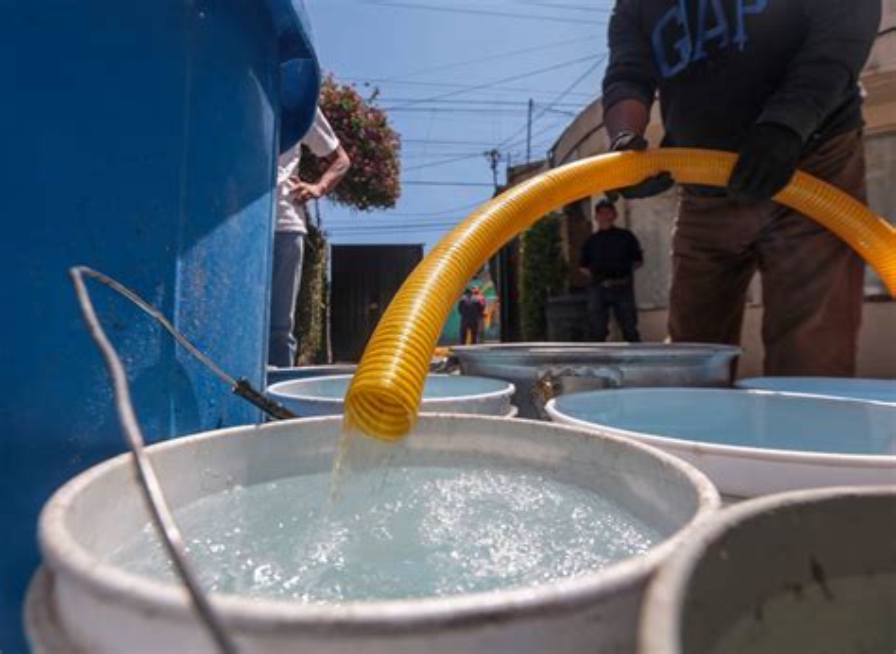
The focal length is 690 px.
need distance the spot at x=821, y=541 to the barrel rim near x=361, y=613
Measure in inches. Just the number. 9.7
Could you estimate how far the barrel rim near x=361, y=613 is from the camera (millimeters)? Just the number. 311
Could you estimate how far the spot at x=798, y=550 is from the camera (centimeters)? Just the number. 36.5
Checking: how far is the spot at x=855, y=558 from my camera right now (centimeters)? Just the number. 37.6
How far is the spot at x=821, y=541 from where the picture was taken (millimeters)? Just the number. 370
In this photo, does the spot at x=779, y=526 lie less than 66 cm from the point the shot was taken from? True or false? True
